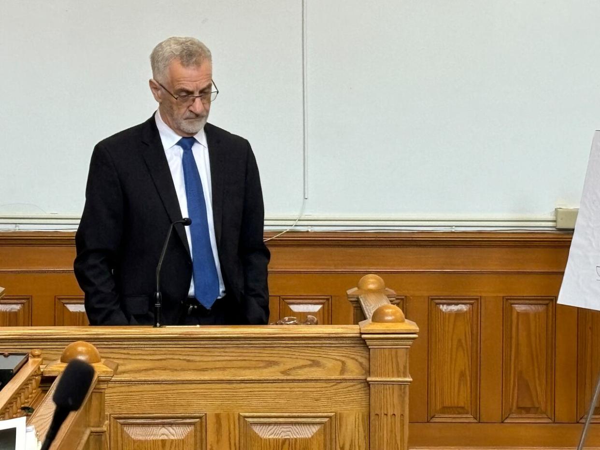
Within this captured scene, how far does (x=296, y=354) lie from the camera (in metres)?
4.90

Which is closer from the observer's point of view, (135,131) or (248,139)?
(135,131)

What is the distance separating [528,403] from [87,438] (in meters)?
5.18

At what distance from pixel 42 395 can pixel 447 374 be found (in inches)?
192

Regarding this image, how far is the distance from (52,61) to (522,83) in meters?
2.37

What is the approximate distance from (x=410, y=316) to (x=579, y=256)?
1.59 metres

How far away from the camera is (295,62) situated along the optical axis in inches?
344

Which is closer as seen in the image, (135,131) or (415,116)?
(135,131)

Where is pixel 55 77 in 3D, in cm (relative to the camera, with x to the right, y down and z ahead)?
(-123, -74, 871)

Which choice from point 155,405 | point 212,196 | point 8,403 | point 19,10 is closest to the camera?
point 8,403

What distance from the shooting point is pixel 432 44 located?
8.77 m

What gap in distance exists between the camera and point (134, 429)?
15.9 ft

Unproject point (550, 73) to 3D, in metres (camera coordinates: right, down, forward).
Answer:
(1.26, -0.76, 8.77)

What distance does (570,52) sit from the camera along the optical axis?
8.76m

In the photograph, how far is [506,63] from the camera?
28.7ft

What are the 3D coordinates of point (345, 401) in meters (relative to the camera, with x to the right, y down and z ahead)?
(0.13, 0.50, 4.91)

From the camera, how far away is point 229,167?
6141 mm

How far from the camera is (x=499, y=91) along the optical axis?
8781 millimetres

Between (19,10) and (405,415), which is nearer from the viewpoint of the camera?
(405,415)

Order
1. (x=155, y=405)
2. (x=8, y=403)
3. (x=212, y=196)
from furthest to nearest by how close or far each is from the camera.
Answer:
(x=212, y=196) > (x=155, y=405) > (x=8, y=403)

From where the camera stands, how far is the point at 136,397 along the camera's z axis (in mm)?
4852

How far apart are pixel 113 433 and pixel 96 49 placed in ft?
13.7

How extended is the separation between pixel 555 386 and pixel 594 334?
1.08ft
